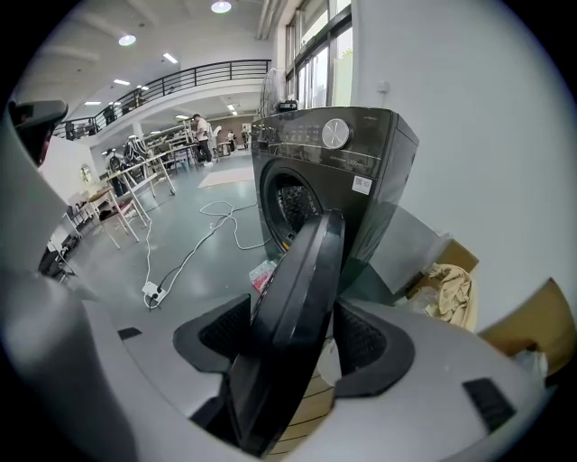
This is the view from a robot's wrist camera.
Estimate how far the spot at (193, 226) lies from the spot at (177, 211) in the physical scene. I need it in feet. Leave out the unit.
2.0
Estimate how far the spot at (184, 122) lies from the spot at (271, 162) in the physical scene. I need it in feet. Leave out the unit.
20.6
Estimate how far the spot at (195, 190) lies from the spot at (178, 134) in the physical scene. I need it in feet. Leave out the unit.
14.3
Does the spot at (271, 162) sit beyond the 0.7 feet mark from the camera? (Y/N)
Y
